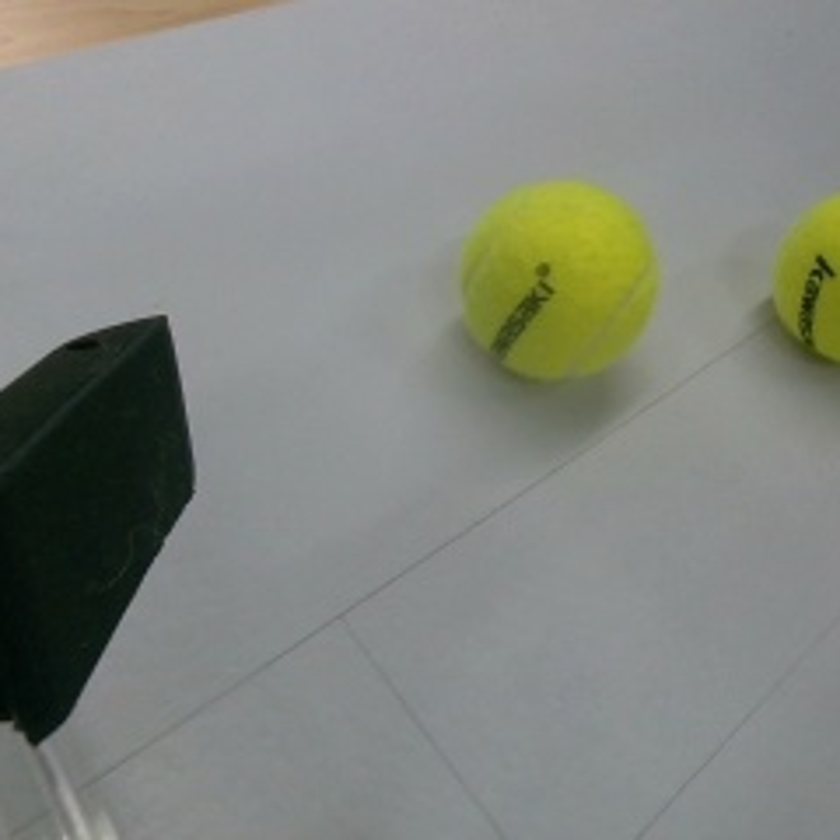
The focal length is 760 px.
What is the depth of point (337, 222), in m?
0.305
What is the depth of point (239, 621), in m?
0.204
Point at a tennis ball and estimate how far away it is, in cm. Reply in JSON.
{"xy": [561, 285], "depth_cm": 22.6}
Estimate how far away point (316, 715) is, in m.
0.193
